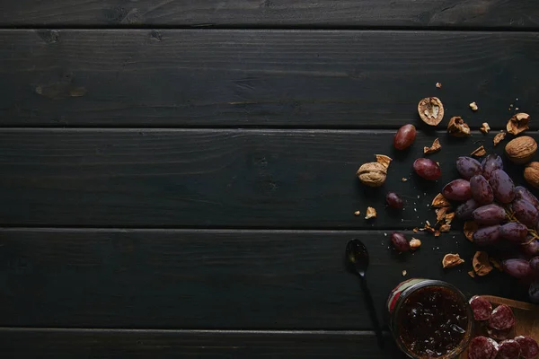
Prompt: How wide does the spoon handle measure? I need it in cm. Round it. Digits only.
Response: 1

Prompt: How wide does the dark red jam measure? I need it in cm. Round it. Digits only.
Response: 8

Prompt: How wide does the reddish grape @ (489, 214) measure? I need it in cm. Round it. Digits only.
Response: 2

